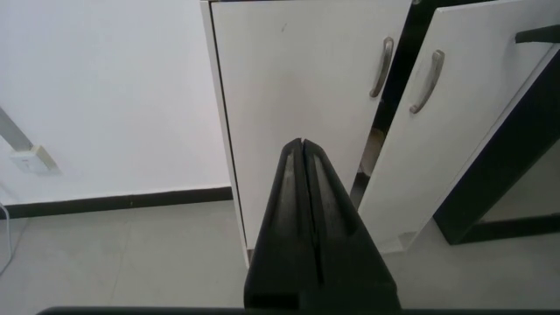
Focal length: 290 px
the wall socket seen at 33,161 to the handle seen at 438,56 dist:
0.936 m
the wall socket seen at 33,161 measured width:
0.086 m
the handle seen at 438,56 z distance from camera:
0.370 m
depth at the wall socket seen at 33,161:
0.747 m
